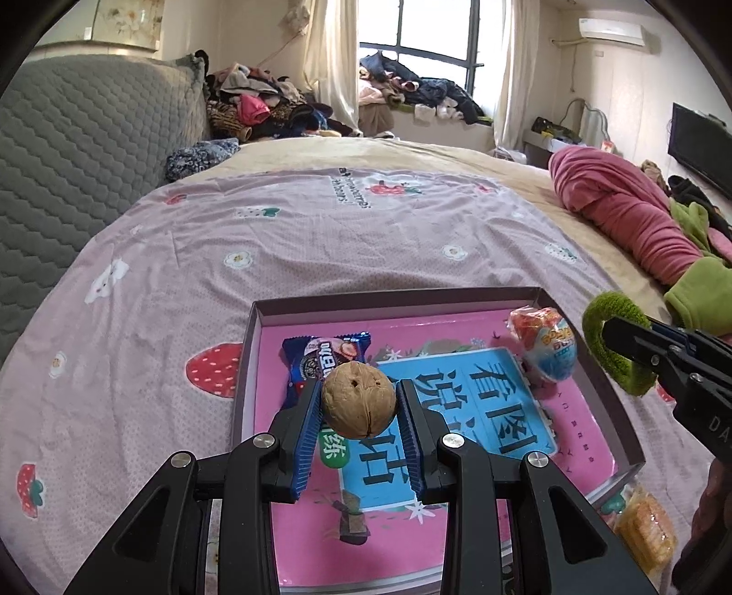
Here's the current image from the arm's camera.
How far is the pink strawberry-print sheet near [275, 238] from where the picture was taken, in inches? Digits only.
13.8
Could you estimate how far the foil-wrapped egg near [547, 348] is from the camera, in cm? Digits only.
19.4
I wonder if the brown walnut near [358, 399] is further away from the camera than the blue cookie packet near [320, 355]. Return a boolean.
false
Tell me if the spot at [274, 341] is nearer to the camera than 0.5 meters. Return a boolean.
true
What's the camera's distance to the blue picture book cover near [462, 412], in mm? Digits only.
196
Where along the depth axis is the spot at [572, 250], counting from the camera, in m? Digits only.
0.419
